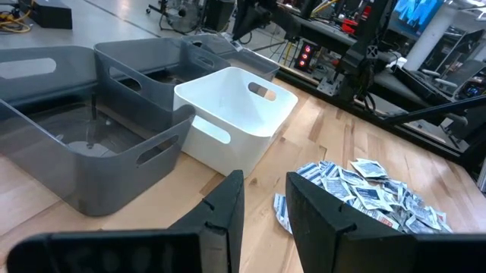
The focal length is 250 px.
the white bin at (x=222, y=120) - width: 14.1 centimeters
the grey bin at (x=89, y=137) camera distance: 33.6 centimeters
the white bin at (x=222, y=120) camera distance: 28.9 centimeters
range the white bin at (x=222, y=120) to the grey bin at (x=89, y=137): 19.4 centimeters
